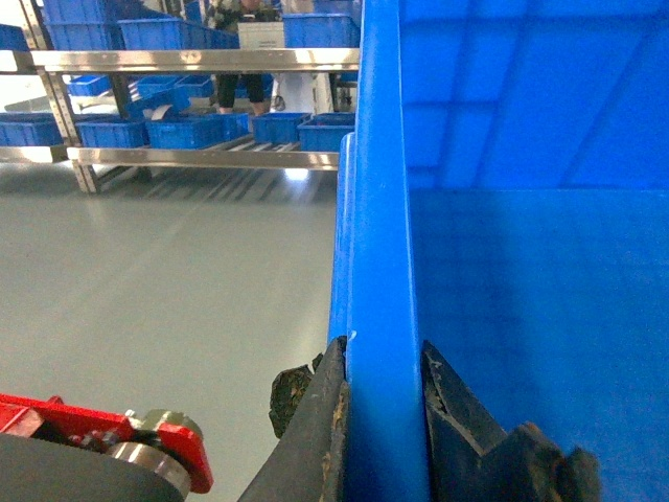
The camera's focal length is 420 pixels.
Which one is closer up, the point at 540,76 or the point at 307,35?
the point at 540,76
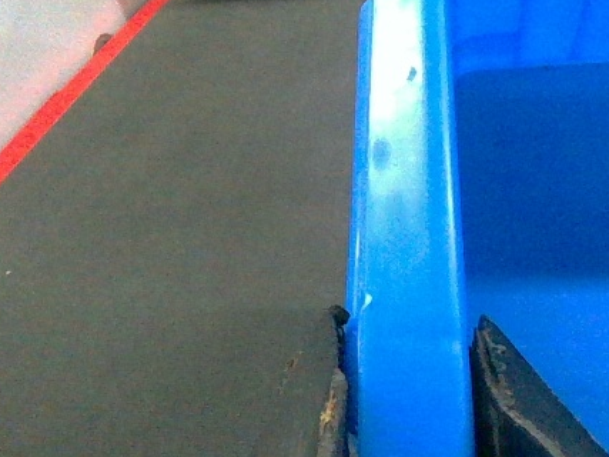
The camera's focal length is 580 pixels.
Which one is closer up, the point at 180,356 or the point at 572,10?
the point at 572,10
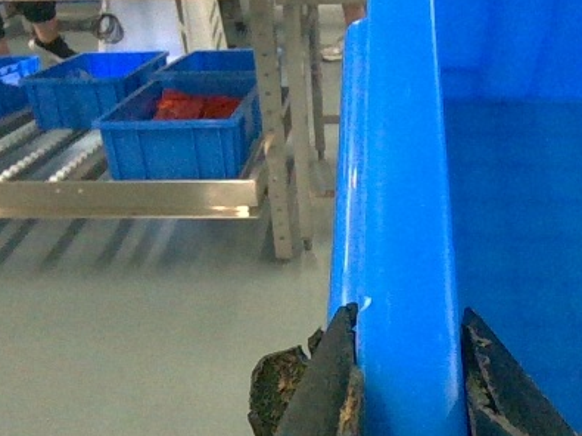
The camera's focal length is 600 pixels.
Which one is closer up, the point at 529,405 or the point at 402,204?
the point at 529,405
